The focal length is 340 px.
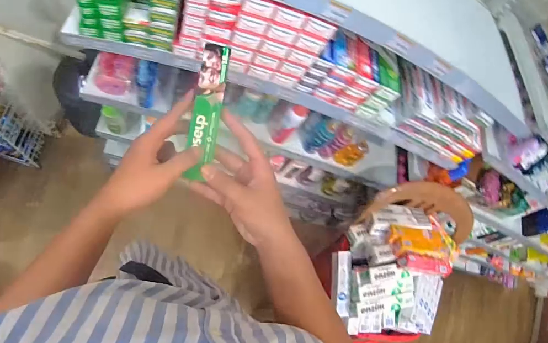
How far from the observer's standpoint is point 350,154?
84.4 cm

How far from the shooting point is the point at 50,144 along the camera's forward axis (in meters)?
1.26

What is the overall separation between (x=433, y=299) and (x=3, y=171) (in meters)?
1.68

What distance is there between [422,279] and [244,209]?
698 millimetres

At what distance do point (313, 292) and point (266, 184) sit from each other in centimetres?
14.4

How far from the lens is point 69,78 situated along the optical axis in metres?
1.19

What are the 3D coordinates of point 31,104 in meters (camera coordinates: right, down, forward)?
(-0.871, -0.274, 1.012)

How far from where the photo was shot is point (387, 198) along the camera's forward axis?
0.86m

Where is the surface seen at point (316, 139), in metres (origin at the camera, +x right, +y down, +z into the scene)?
(0.103, -0.075, 0.814)

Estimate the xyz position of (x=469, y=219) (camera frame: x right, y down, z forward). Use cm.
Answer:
(59.5, 12.0, 88.1)

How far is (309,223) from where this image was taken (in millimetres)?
1457

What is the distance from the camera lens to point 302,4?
1.383 feet

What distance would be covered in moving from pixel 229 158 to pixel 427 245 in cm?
62.2

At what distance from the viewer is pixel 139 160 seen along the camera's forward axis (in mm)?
345

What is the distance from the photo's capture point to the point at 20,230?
1159 millimetres

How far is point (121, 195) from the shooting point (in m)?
0.33
